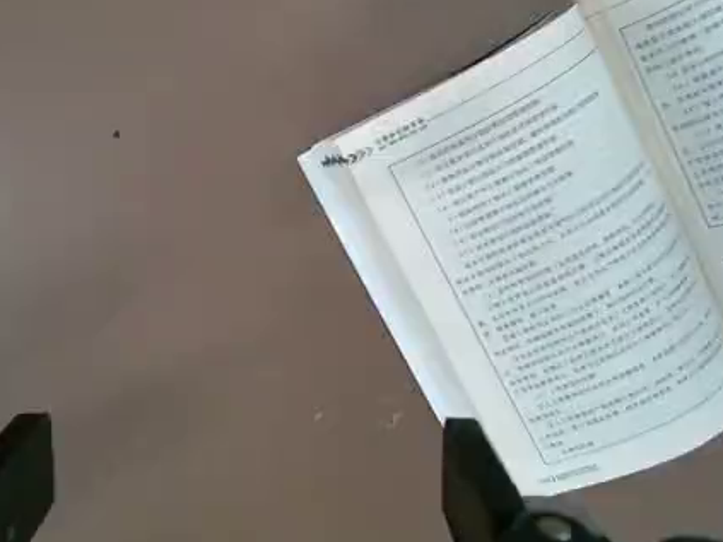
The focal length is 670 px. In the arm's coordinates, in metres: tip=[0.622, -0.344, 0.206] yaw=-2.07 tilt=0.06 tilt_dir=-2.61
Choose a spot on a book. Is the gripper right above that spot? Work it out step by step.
Book: pixel (593, 253)
Where the gripper would land: (258, 244)
Offset right in the picture ≈ 0.168 m
Offset up in the picture ≈ -0.001 m
Picture right, in the arm's axes = (cos(yaw), sin(yaw)) = (cos(-2.07), sin(-2.07)) = (-0.479, -0.878)
Picture up, in the arm's axes = (-sin(yaw), cos(yaw)) = (0.878, -0.479)
Move = offset right × picture right + offset up × picture up = 0.168 × (-0.479, -0.878) + (-0.001) × (0.878, -0.479) = (-0.081, -0.147) m
New position = tip + move = (0.622, -0.344) + (-0.081, -0.147) = (0.541, -0.491) m
Length of the move = √((-0.081)² + (-0.147)²) = 0.168 m
Lined up (within 0.02 m)? 0.168 ≥ 0.02, so no
